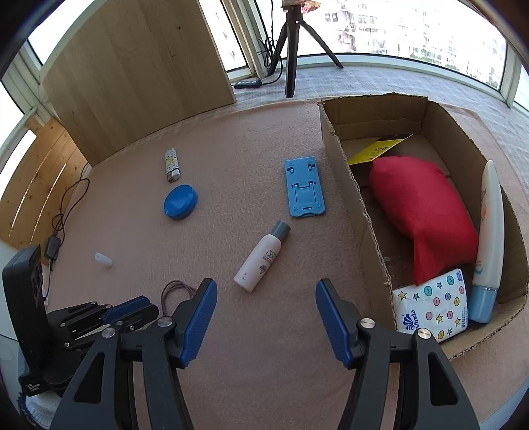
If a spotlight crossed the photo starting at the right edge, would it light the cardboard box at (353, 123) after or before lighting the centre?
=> Before
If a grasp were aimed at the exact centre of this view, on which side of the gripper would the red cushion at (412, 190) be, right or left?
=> Right
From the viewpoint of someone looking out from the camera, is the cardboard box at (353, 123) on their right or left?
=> Right
